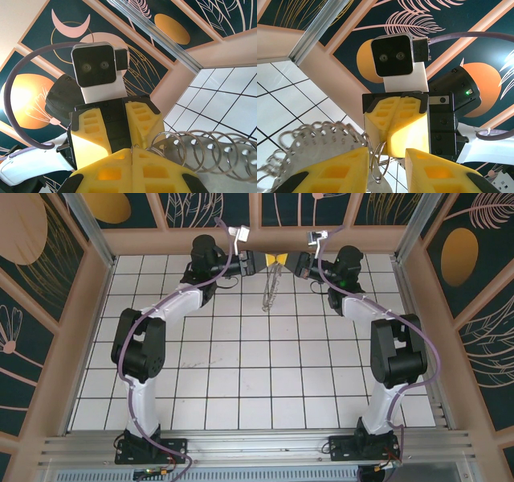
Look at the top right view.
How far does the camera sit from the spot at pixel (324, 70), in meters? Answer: About 0.681 meters.
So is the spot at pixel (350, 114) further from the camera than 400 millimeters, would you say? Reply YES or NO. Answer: YES
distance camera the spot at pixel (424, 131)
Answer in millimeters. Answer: 115 millimeters or so.
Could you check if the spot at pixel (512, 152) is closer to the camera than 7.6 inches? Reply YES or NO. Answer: NO
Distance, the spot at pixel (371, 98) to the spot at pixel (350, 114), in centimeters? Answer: The distance is about 50.5 centimeters.
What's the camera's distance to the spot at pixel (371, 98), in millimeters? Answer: Roughly 185 millimeters from the viewpoint.
